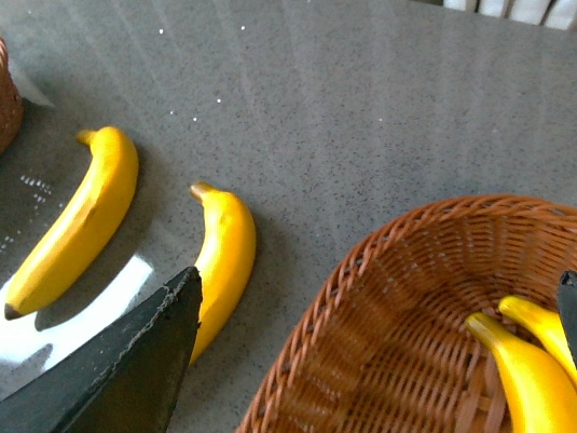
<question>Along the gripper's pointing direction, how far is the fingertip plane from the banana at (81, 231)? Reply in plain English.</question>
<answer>Ignoring sideways offset, the banana at (81, 231) is ahead of the fingertips along the tool axis by 20 cm.</answer>
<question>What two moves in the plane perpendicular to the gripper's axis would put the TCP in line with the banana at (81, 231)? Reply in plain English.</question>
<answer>To center the banana at (81, 231) on the tool axis, the gripper moves 22 cm to the left and 13 cm down.</answer>
